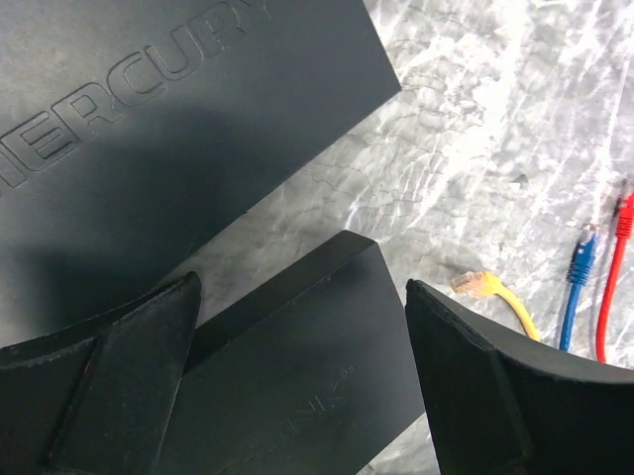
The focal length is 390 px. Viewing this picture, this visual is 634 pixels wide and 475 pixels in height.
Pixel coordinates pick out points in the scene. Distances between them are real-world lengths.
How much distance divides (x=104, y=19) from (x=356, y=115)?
0.268 feet

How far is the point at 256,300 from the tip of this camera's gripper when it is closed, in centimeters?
2.0

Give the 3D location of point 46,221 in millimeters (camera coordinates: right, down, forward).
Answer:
(-72, -5, 103)

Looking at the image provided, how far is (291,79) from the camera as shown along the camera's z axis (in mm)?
126

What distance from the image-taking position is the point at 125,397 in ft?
0.31

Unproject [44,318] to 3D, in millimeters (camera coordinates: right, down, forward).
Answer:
(-76, 22, 108)

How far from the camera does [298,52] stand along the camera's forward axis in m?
0.12

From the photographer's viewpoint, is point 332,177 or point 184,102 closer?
point 184,102

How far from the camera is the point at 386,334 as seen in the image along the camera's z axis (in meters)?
0.17

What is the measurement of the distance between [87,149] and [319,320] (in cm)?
9.8

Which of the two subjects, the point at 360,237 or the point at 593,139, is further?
the point at 593,139

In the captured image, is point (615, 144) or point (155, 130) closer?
point (155, 130)

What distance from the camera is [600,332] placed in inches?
11.53

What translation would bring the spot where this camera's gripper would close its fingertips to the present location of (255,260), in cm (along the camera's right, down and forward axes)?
(-1.9, -0.9, 1.3)

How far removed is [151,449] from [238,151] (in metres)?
0.09

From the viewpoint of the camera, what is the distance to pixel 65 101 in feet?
0.33

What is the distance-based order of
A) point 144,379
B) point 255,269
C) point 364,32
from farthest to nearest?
point 255,269
point 364,32
point 144,379

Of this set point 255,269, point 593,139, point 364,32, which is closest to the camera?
point 364,32

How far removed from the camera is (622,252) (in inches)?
10.93

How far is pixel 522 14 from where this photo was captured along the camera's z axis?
19.9cm

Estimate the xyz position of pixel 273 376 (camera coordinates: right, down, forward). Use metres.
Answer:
(-0.016, 0.052, 0.149)

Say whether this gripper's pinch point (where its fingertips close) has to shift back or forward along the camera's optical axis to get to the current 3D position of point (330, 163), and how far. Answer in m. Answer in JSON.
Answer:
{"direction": "forward", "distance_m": 0.019}

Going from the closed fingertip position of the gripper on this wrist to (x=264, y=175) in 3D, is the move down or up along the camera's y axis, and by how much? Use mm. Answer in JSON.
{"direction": "up", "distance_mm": 39}

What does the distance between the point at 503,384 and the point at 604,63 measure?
0.26 metres

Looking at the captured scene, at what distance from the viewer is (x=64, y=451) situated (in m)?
0.07
